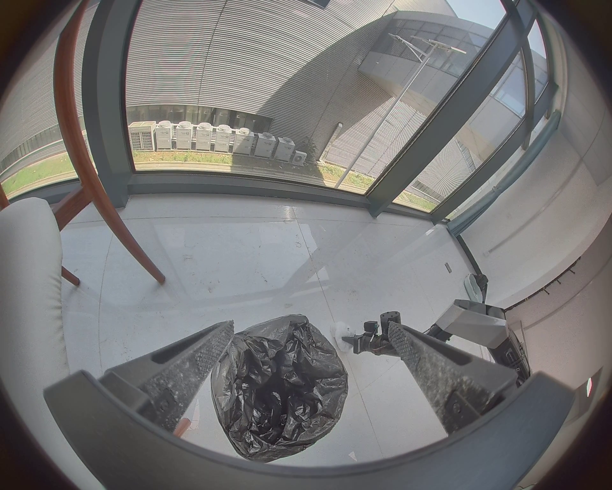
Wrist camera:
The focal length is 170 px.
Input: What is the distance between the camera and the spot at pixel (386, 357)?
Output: 0.622m
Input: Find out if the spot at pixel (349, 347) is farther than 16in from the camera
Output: yes
